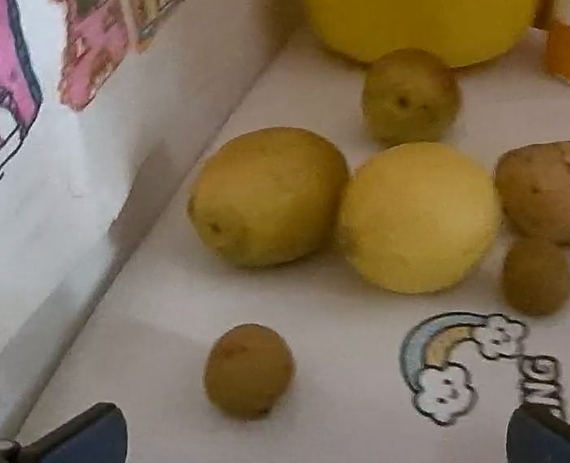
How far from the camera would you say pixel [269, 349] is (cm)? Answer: It's roughly 17.7 cm from the lens.
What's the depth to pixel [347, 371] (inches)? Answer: Estimated at 7.6 in.
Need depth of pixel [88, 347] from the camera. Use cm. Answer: Somewhere near 20.7 cm.
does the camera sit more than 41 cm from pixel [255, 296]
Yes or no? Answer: no
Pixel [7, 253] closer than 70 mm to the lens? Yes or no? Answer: no
